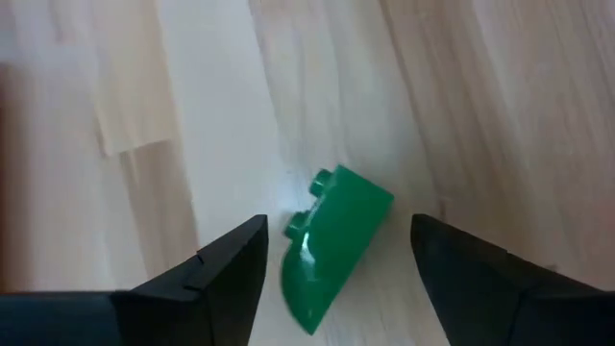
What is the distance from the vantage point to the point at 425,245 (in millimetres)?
95

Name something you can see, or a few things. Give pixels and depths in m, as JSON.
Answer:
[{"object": "green block", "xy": [331, 247], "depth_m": 0.100}]

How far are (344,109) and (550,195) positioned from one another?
0.083m

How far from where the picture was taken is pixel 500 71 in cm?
11.9

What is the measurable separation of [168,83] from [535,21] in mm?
153

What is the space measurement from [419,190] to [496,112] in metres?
0.041

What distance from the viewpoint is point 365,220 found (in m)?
0.102

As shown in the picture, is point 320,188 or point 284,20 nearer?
point 320,188

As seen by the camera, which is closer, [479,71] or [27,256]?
[479,71]

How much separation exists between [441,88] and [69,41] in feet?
0.570

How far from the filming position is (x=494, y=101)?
11.8 centimetres

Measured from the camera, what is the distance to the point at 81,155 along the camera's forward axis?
0.144m

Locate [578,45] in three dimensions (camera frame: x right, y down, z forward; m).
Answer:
(0.100, -0.049, 0.115)

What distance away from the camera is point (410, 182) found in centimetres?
12.1

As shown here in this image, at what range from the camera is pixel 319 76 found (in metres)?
0.129

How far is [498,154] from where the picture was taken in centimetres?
11.6

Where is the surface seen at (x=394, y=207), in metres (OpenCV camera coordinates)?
(0.033, 0.012, 0.121)
